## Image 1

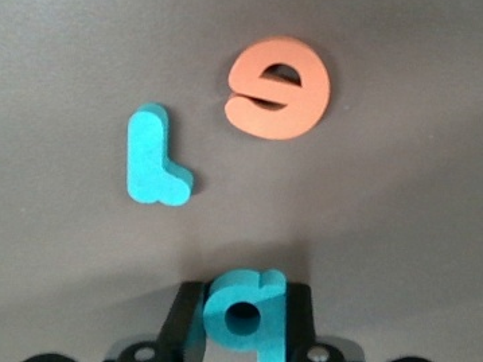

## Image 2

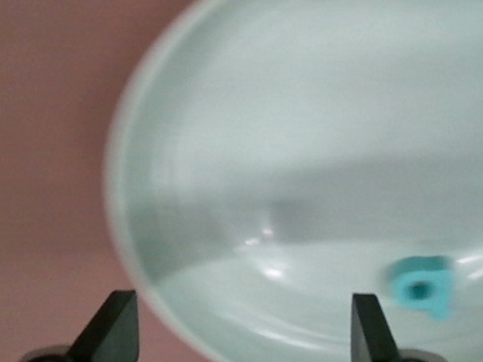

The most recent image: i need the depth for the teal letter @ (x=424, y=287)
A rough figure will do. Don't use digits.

twenty-two centimetres

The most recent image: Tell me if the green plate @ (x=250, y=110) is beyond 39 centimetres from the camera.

no

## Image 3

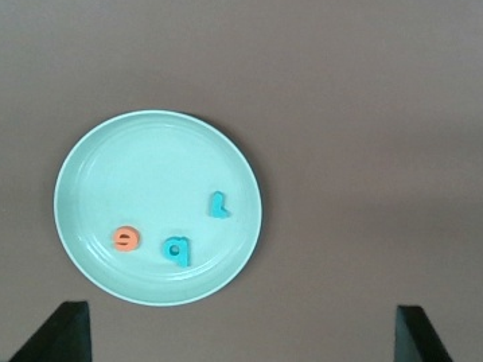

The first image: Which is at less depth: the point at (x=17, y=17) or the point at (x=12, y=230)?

the point at (x=17, y=17)

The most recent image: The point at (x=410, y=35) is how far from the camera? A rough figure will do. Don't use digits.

forty-seven centimetres

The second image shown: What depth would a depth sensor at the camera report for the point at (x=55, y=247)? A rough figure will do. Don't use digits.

twenty-four centimetres

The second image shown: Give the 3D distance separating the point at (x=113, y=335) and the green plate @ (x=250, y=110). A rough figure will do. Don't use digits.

nine centimetres

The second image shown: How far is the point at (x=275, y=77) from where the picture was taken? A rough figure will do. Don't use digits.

eighteen centimetres

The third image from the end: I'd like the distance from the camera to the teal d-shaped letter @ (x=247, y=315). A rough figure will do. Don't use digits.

sixteen centimetres

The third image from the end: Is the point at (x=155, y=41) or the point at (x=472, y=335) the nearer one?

the point at (x=155, y=41)

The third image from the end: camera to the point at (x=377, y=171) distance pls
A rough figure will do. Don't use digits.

fourteen centimetres

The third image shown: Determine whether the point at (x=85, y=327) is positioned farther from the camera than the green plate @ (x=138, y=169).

no

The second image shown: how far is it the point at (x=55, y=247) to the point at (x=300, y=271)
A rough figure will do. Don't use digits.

eleven centimetres

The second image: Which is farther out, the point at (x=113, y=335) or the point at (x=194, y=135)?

the point at (x=194, y=135)

